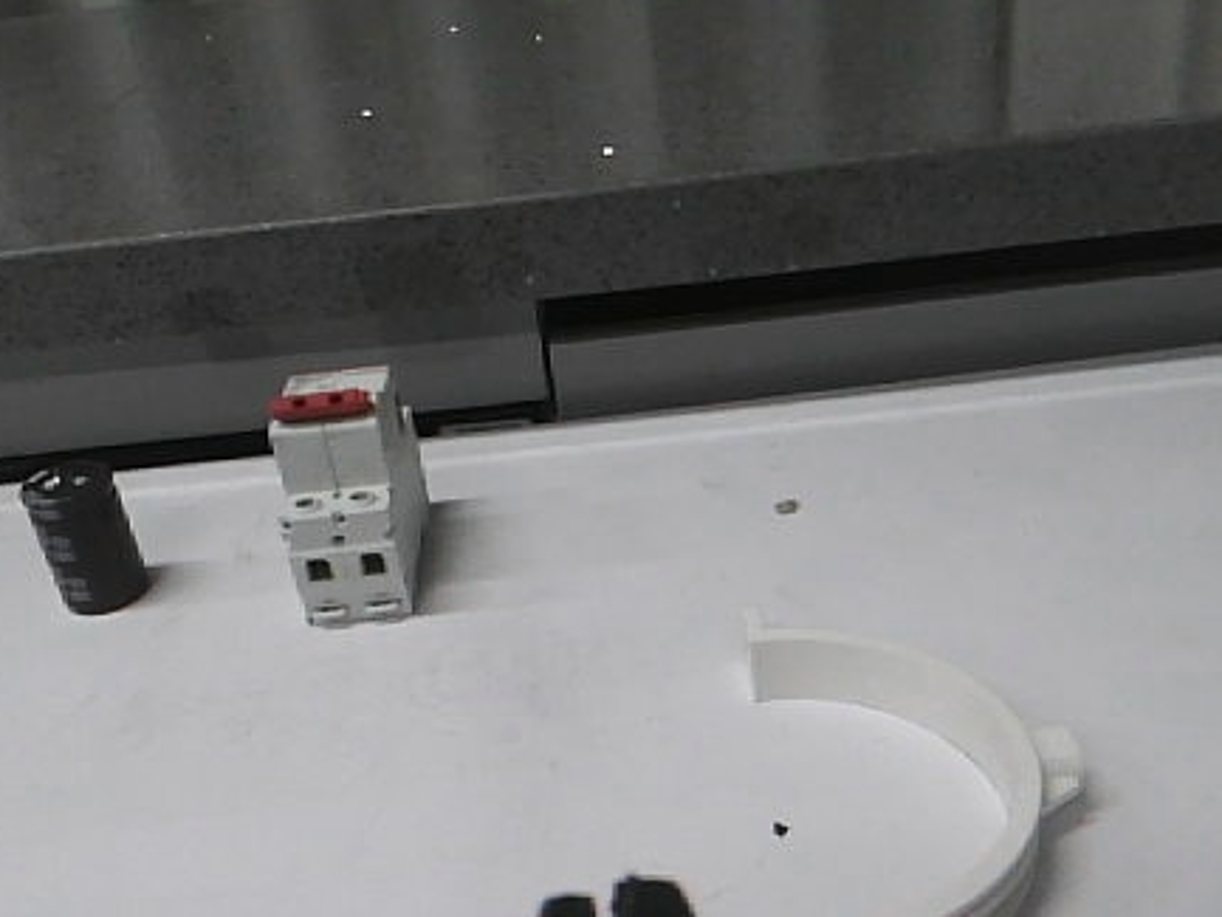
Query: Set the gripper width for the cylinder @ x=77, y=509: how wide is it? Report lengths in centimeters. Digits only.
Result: 2.8
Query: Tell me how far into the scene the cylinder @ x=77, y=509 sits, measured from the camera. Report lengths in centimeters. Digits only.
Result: 46.3
